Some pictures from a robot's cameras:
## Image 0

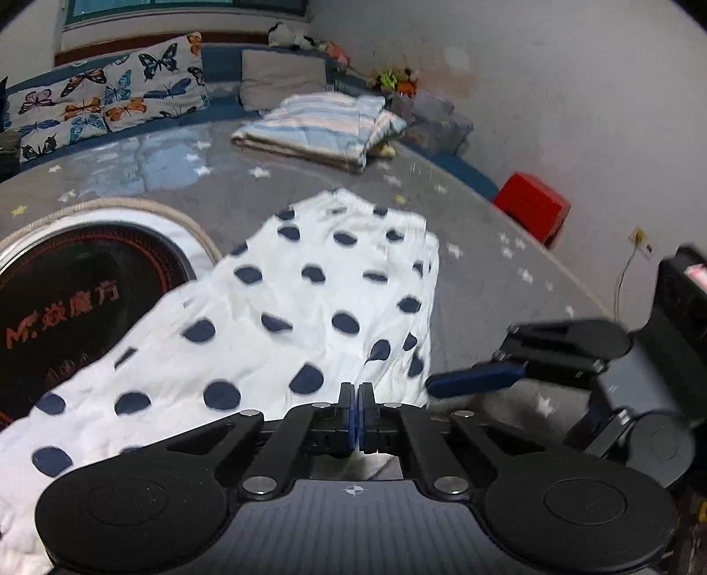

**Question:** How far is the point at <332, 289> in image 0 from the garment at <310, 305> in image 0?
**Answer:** 1.1 inches

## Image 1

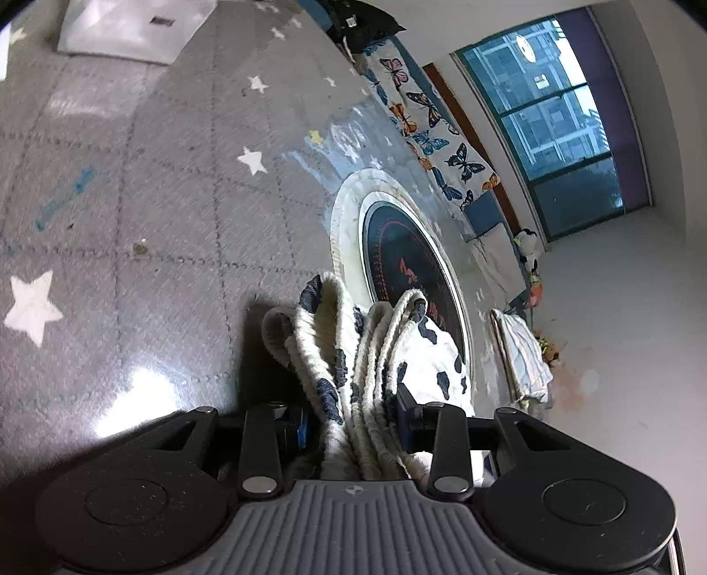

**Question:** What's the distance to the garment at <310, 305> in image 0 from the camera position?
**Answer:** 9.2 inches

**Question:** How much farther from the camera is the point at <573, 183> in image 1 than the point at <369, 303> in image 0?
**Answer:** 89.0 inches

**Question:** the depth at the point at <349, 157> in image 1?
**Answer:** 12.6 inches

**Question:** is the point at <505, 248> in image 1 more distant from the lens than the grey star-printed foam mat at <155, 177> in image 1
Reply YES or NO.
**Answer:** YES

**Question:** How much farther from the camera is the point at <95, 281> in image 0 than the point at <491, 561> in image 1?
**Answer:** 6.6 inches

